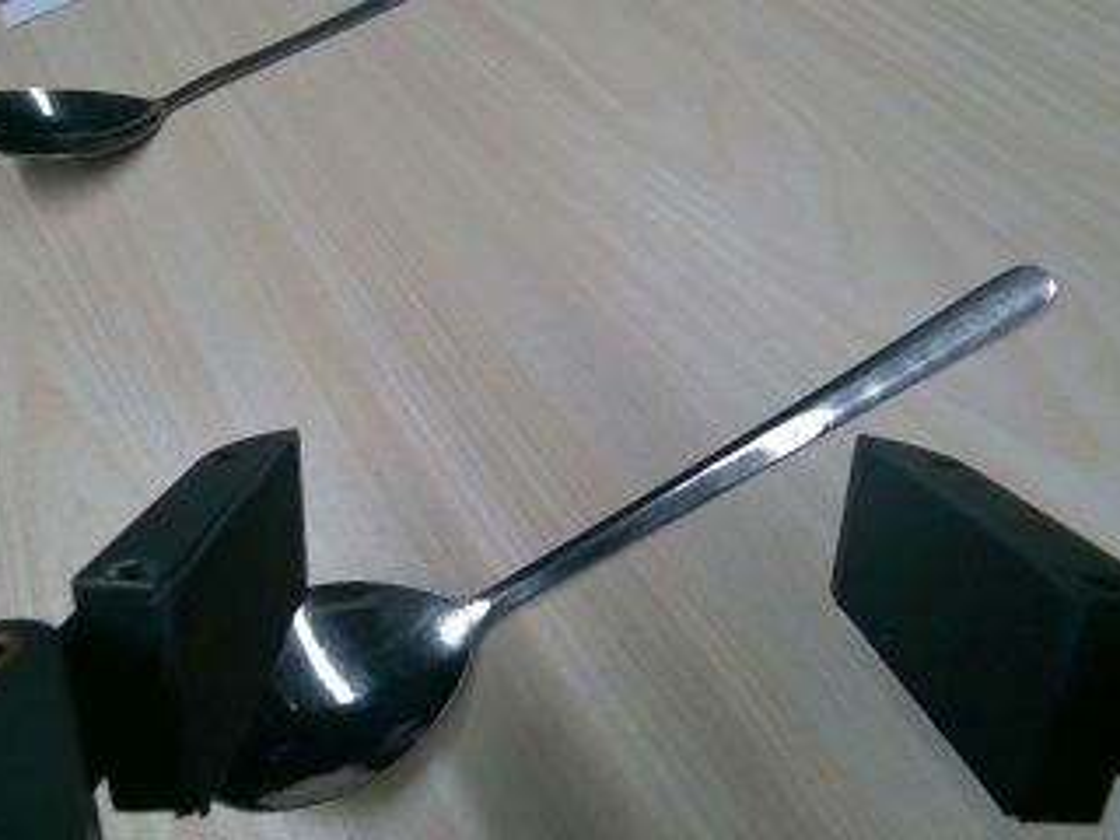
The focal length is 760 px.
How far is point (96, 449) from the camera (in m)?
0.17
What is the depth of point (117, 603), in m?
0.06
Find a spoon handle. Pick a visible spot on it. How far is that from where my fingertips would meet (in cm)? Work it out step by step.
Where the fingertips would meet: at (556, 464), depth ≈ 11.2 cm
Spoon handle: at (985, 316), depth ≈ 15.5 cm
Forward = object depth − fingertip depth = 15.5 − 11.2 = 4.3 cm
Right of the fingertips ≈ 9.1 cm
Down from the fingertips ≈ -2.8 cm
Total distance = √(forward² + right² + down²) = √(4.3² + 9.1² + (-2.8)²) = 10.4 cm
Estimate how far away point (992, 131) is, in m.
0.18
